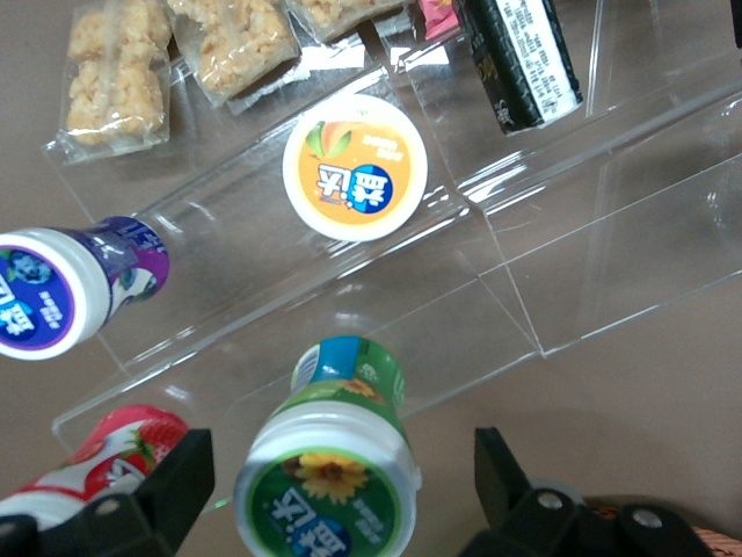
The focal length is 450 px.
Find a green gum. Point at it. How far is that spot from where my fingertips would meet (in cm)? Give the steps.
Where the fingertips would meet: at (348, 432), depth ≈ 15.5 cm
Green gum: at (327, 496), depth ≈ 12.8 cm
Ahead = object depth - fingertip depth = 12.8 - 15.5 = -2.7 cm
Right of the fingertips ≈ -0.4 cm
Down from the fingertips ≈ 0.9 cm
Distance = √(ahead² + right² + down²) = √((-2.7)² + (-0.4)² + 0.9²) = 2.9 cm
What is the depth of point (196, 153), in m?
0.331
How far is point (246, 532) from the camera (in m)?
0.132
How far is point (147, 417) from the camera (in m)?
0.206
